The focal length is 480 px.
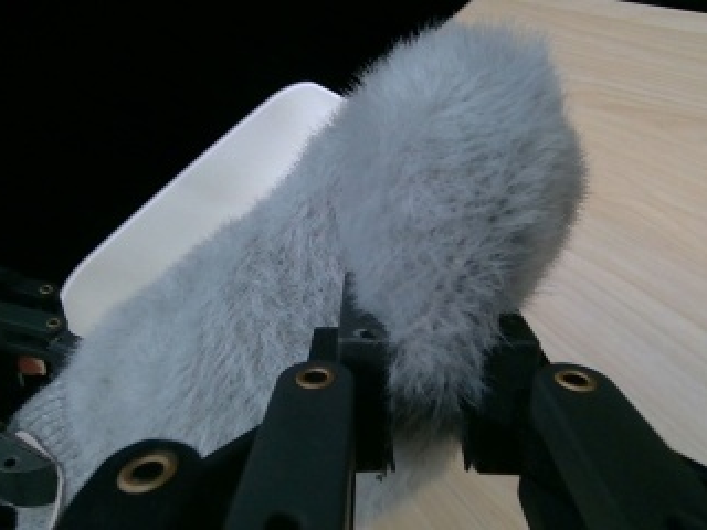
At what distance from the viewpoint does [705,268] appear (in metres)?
0.27

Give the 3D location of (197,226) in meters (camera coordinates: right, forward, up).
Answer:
(-0.141, 0.439, 0.035)

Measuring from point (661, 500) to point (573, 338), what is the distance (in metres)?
0.26

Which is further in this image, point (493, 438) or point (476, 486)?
point (476, 486)

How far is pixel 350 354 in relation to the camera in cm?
7.8

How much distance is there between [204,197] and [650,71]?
38.1cm

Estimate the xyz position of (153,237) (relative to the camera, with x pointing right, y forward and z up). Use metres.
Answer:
(-0.174, 0.425, 0.024)

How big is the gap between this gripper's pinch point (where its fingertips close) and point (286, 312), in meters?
0.03

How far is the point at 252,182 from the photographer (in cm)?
44.3

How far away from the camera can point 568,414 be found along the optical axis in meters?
0.06

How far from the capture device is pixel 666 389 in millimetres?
247

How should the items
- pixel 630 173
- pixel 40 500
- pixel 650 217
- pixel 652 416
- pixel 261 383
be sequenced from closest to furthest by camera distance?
pixel 261 383 < pixel 40 500 < pixel 652 416 < pixel 650 217 < pixel 630 173

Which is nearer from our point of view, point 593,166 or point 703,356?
point 703,356

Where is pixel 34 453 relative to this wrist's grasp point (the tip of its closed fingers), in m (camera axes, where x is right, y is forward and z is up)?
(-0.120, 0.052, -0.057)

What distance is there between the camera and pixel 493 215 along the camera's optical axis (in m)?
0.08

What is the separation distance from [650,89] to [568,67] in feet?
0.25

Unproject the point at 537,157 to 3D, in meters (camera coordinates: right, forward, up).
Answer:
(0.032, 0.081, 0.018)

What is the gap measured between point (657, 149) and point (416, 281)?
32.7 cm

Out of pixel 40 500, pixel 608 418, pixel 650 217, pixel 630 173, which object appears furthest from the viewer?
pixel 630 173

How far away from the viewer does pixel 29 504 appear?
0.17m

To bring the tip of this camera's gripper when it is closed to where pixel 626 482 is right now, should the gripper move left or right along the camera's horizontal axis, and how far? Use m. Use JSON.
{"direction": "right", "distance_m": 0.017}

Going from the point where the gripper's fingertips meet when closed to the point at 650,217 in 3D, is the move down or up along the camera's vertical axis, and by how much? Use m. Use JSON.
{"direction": "up", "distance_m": 0.037}

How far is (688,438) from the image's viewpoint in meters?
0.23

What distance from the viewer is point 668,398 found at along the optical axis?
24.4cm

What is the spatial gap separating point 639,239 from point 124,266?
401 millimetres

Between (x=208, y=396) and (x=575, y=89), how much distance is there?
0.39m

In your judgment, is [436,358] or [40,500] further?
[40,500]
